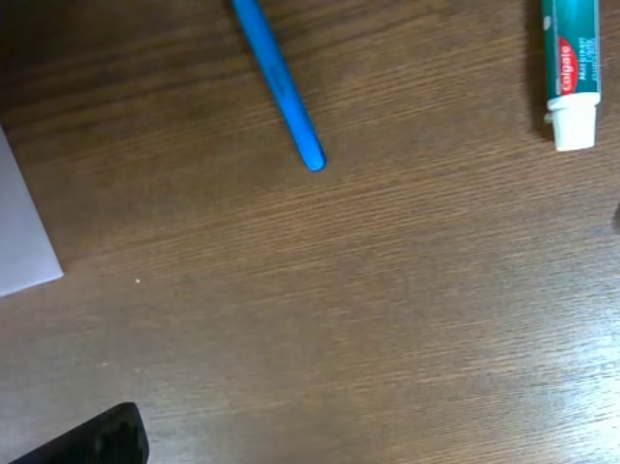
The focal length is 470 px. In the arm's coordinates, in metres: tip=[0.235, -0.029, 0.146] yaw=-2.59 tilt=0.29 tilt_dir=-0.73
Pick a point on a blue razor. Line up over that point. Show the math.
Blue razor: at (255, 28)
Where the gripper would land: (396, 278)
Offset right in the image: about -0.066 m
Offset up in the image: about 0.122 m
Image right, in the arm's axes = (cos(yaw), sin(yaw)) = (cos(-2.59), sin(-2.59)) = (-0.852, -0.524)
Image up, in the arm's axes = (-sin(yaw), cos(yaw)) = (0.524, -0.852)
Move = offset right * image right + offset up * image up = -0.066 * (-0.852, -0.524) + 0.122 * (0.524, -0.852) = (0.120, -0.069) m
New position = tip + move = (0.235, -0.029) + (0.120, -0.069) = (0.355, -0.098) m
Length of the move = sqrt(0.120^2 + (-0.069)^2) = 0.138 m
Lined up to begin with (within 0.02 m)? 0.138 >= 0.02, so no
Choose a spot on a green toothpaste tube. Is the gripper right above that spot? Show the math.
Green toothpaste tube: at (583, 98)
Where the gripper would land: (396, 278)
Offset right in the image: about 0.083 m
Offset up in the image: about 0.087 m
Image right, in the arm's axes = (cos(yaw), sin(yaw)) = (cos(-2.59), sin(-2.59)) = (-0.852, -0.524)
Image up, in the arm's axes = (-sin(yaw), cos(yaw)) = (0.524, -0.852)
Move = offset right * image right + offset up * image up = 0.083 * (-0.852, -0.524) + 0.087 * (0.524, -0.852) = (-0.025, -0.118) m
New position = tip + move = (0.235, -0.029) + (-0.025, -0.118) = (0.210, -0.147) m
Length of the move = sqrt((-0.025)^2 + (-0.118)^2) = 0.121 m
Lined up (within 0.02 m)? 0.121 >= 0.02, so no
